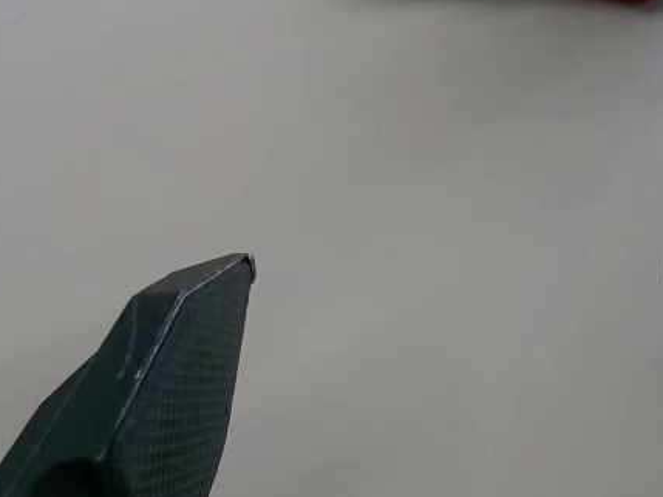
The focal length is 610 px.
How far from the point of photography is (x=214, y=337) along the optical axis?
84 mm

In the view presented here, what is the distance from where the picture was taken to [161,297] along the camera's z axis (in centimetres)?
7.6

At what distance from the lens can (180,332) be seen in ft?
0.239

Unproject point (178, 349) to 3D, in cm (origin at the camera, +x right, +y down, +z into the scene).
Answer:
(-1.7, 1.1, 7.2)

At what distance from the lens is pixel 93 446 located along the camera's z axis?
0.060 m

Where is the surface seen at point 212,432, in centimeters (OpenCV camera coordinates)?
(-1.5, 2.4, 8.2)

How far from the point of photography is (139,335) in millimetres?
70

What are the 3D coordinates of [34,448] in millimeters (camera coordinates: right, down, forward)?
(-28, 19, 61)

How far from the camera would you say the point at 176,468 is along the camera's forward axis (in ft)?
0.233

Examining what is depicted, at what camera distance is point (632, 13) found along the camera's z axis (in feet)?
1.110

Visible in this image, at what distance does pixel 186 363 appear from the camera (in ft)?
0.243

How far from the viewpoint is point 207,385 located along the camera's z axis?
0.081m
